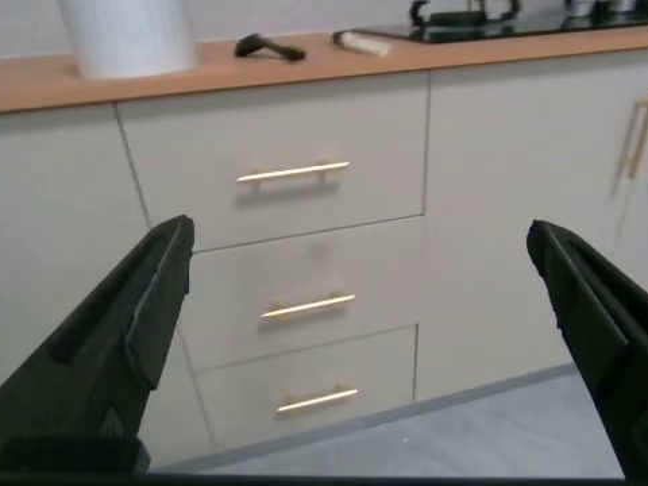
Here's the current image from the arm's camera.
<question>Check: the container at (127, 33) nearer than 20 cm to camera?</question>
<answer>nope</answer>
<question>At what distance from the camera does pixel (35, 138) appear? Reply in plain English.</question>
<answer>I'd estimate 51.9 cm.</answer>
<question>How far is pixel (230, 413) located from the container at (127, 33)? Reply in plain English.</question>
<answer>I'd say 66.8 cm.</answer>
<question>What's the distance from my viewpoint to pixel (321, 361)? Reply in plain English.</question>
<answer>Looks like 83.4 cm.</answer>
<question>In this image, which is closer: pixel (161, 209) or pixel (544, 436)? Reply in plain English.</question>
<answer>It looks like pixel (161, 209) is nearer.</answer>
